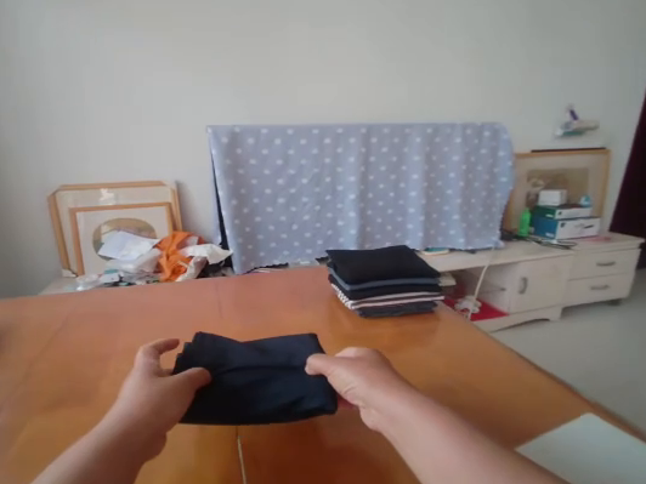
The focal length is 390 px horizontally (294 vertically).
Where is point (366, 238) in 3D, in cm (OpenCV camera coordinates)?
(18.4, -2.5, 171.7)

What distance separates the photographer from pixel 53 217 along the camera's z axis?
4.978 feet

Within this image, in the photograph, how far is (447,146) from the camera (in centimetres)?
168.8

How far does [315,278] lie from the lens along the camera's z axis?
94.4 cm

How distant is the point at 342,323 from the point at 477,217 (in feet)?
4.62

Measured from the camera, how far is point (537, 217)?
2.17 meters

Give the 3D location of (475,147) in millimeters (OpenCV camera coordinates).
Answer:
(663, -557, 1728)

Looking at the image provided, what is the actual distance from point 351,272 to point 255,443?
0.38m

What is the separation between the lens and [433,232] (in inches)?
71.58

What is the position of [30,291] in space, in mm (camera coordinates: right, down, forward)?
(-1222, 270, 1547)

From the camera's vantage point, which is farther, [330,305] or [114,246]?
[114,246]

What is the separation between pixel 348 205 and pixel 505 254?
0.85 metres

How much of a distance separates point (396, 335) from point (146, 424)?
0.46 metres

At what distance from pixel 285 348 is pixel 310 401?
0.09 metres

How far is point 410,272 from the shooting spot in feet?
2.49

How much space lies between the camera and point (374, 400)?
14.12 inches

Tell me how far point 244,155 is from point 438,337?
1.05 meters

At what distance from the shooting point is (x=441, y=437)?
1.014 feet

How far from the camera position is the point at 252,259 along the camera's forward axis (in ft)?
5.11
